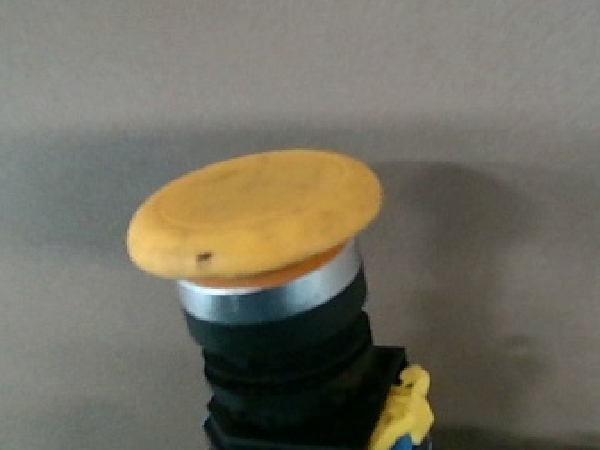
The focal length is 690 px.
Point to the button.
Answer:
(279,383)

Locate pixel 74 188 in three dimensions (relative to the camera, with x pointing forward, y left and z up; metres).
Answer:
(0.182, 0.056, 0.009)

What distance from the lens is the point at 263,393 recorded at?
0.330ft

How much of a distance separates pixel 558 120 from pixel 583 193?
1.6cm

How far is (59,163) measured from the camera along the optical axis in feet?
0.60

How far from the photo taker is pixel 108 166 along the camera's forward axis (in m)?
0.18

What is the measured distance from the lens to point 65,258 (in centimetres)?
18.8

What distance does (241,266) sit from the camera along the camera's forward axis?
0.09 meters

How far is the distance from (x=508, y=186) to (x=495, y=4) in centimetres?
3.7

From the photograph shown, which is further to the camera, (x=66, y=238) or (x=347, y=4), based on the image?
(x=66, y=238)

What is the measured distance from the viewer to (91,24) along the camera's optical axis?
17.0 centimetres

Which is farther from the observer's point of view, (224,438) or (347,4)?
(347,4)

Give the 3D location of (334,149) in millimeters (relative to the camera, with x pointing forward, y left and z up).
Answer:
(152, -8, 17)

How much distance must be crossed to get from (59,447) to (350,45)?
13.7cm

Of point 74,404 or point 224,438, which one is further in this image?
point 74,404

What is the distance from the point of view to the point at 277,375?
9.9 centimetres

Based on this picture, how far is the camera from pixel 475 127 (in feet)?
0.46

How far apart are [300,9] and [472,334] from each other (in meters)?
0.08
